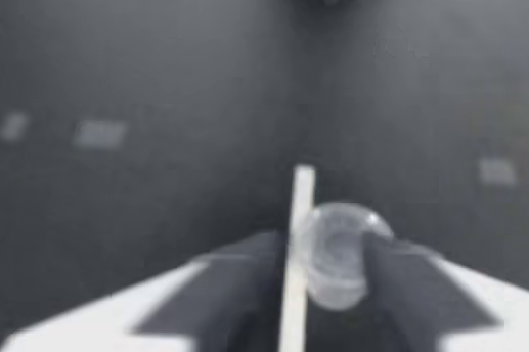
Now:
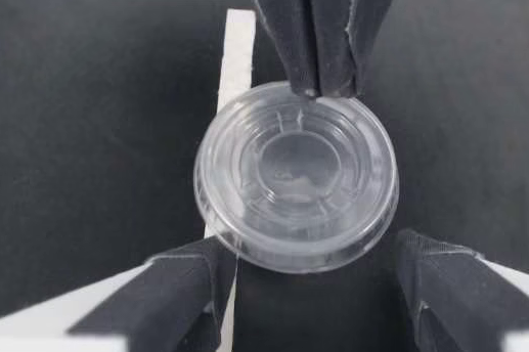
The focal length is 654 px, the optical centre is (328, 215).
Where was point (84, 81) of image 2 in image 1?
[218, 204]
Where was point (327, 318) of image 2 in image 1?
[355, 334]
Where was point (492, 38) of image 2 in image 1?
[451, 186]
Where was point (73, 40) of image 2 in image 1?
[211, 181]
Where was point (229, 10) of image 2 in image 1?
[299, 167]
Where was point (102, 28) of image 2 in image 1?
[227, 175]
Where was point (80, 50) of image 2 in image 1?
[215, 187]
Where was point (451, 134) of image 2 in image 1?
[426, 238]
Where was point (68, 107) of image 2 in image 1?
[209, 218]
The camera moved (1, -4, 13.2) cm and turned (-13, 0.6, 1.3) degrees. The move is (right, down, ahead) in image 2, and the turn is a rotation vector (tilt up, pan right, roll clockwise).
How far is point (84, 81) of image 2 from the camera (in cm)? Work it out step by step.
Match in image 1: (218, 204)
Lens distortion: small
Corrected for the turn = (218, 204) rotated by (13, -0.6, -1.3) degrees = (206, 55)
Shift in x = 206 - 84 = 122 px
Pixels from centre = 206 - 328 = -122 px
Depth = (focal length · move right - pixels from centre · move ahead) / shift = (654 · 1 - (-122) · 13.2) / 122 = (654 - (-1610.4)) / 122 = 2264.4 / 122 = 18.6 cm
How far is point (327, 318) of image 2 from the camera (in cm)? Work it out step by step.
Match in image 1: (355, 334)
Lens distortion: small
Corrected for the turn = (355, 334) rotated by (13, -0.6, -1.3) degrees = (349, 184)
Shift in y = 184 - 318 = -134 px
Pixels from centre = 184 - 215 = -31 px
Depth = (focal length · move down - pixels from centre · move ahead) / shift = (654 · (-4) - (-31) · 13.2) / (-134) = (-2616 - (-409.2)) / (-134) = -2206.8 / (-134) = 16.5 cm
